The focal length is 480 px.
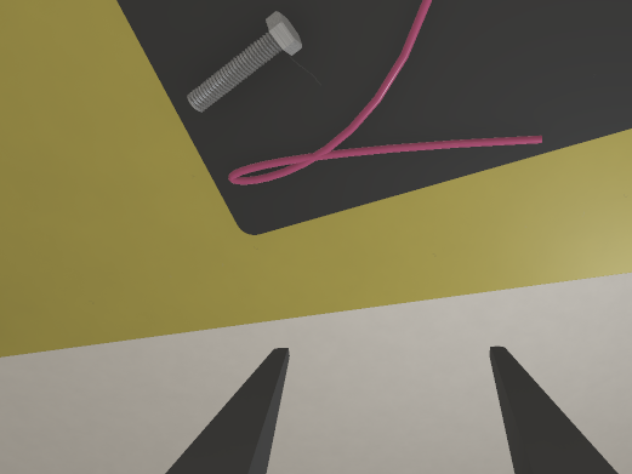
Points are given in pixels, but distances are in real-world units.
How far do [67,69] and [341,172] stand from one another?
8.67 inches

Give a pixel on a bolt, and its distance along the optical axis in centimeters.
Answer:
(248, 62), 36.3 centimeters

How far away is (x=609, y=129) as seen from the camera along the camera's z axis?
372 mm

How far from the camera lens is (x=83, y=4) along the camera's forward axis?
0.377 m

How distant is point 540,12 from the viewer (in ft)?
1.108

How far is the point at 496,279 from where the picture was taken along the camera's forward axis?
459 mm

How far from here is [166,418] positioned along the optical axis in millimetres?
1843

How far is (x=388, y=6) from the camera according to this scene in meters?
0.350

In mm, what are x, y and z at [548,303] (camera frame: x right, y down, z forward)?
(745, 213, 1431)

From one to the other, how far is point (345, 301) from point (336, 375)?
1.248 meters

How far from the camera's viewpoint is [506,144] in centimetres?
38.4

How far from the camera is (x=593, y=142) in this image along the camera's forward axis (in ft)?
1.248

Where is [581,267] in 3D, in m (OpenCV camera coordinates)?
(0.264, 0.030, 0.442)

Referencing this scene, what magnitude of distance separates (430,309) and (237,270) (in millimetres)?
1113

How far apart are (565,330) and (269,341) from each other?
0.985m
